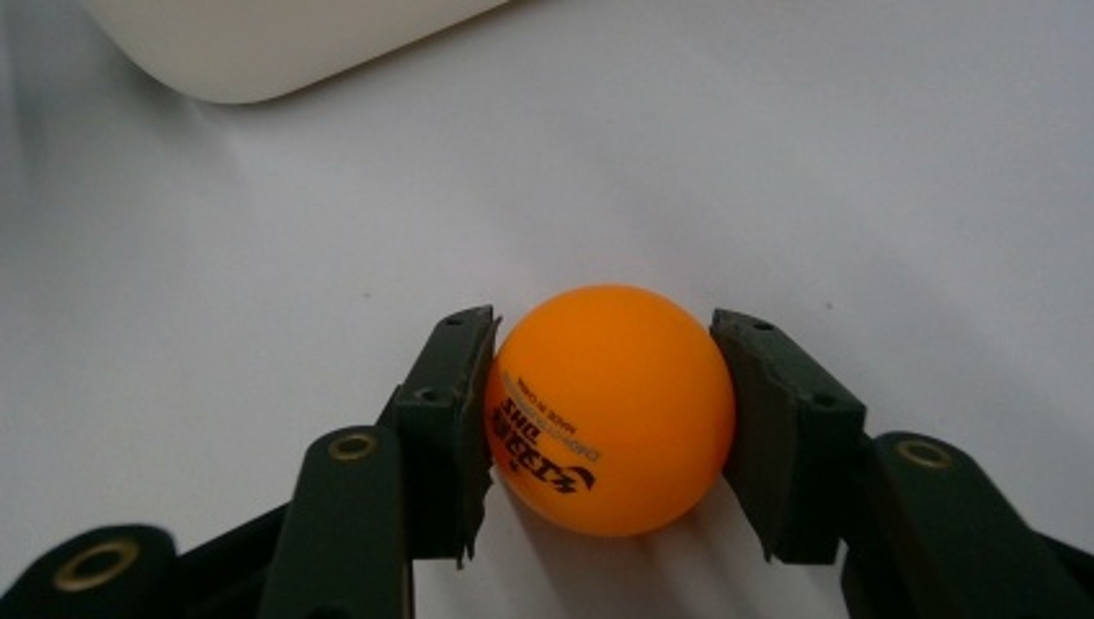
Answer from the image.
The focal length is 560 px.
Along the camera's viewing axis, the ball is 6.4 cm out.
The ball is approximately 3.2 cm in width.
